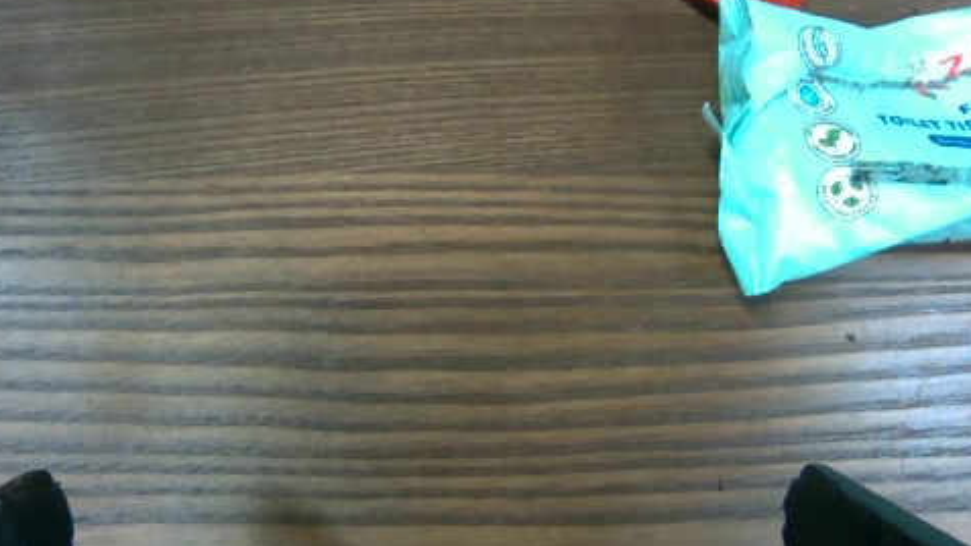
Query: Tell me the gap between the fingertips and the teal wipes packet at 904,129.
Result: about 0.162 metres
